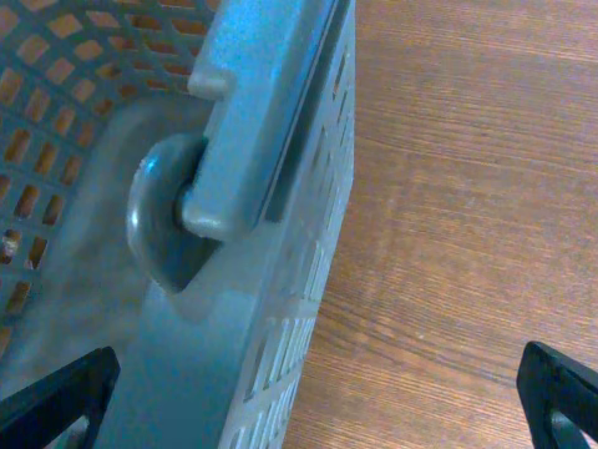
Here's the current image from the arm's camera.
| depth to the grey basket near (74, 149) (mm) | 343 |
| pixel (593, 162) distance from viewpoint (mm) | 301 |
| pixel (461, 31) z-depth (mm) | 355 |
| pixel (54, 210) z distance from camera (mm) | 341 |
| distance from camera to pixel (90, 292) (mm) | 342 |
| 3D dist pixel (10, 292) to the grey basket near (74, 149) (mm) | 122 |
